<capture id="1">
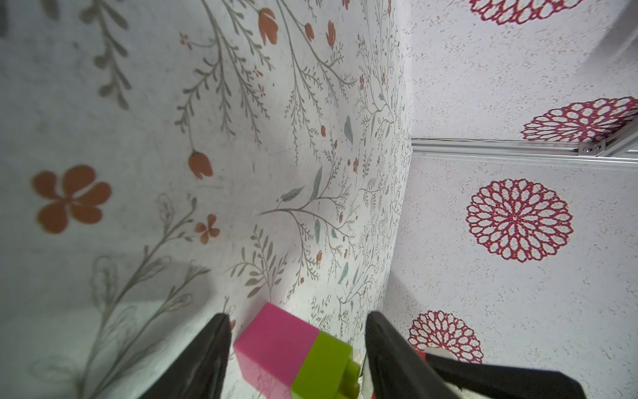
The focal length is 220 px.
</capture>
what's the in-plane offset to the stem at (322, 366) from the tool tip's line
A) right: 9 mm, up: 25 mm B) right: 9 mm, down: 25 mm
B
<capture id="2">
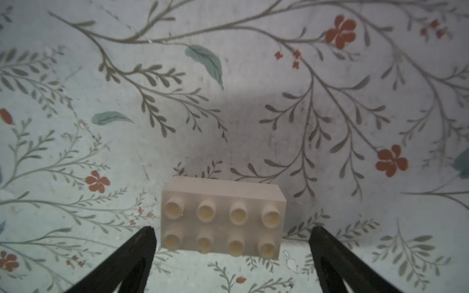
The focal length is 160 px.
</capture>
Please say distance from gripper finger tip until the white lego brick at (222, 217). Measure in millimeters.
21 mm.
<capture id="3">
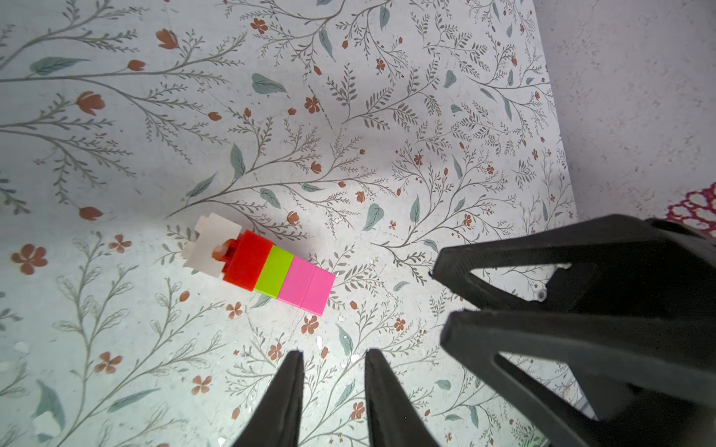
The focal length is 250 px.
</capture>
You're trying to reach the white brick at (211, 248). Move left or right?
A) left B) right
A
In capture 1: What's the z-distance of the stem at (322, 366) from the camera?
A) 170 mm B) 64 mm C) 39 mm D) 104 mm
D
